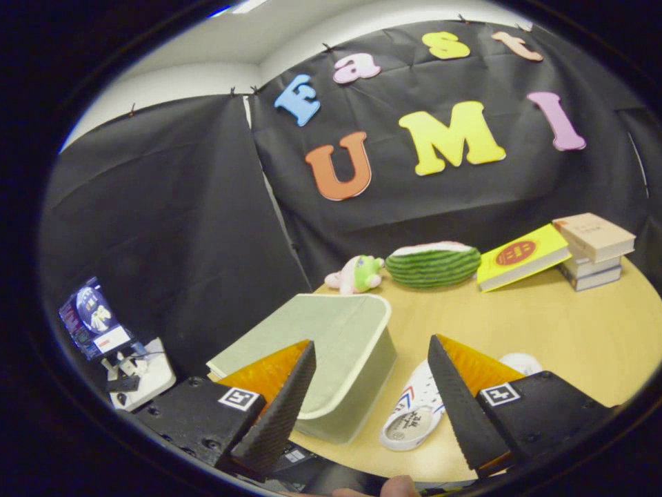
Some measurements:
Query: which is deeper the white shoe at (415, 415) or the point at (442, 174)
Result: The more distant is the point at (442, 174).
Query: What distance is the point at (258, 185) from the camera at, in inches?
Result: Looks like 46.9 in.
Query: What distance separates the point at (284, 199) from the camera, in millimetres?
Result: About 1202 mm from the camera.
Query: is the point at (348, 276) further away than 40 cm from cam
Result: Yes
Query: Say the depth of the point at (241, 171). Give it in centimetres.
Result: 112.5 cm, roughly.
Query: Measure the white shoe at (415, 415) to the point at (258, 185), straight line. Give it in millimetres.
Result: Straight line: 1294 mm.
